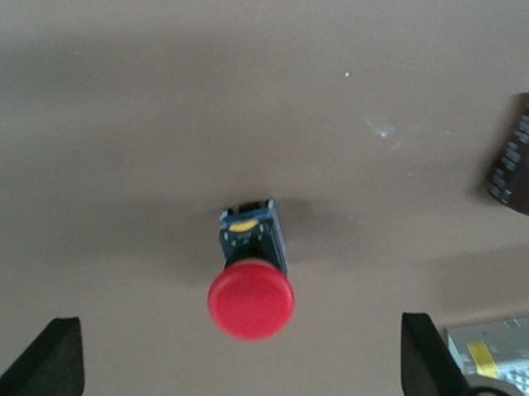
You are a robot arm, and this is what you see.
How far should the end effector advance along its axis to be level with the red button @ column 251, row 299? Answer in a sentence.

The along-axis distance from the fingertips to the red button @ column 251, row 299 works out to 2.9 inches.

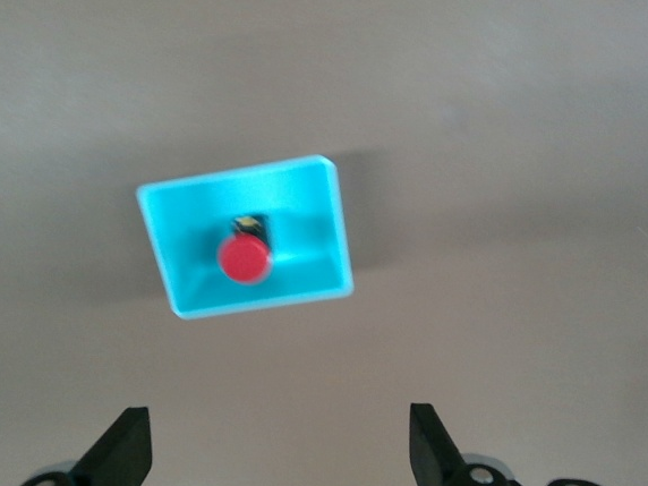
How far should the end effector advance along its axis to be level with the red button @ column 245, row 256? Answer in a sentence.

The along-axis distance from the fingertips to the red button @ column 245, row 256 works out to 6.4 inches.

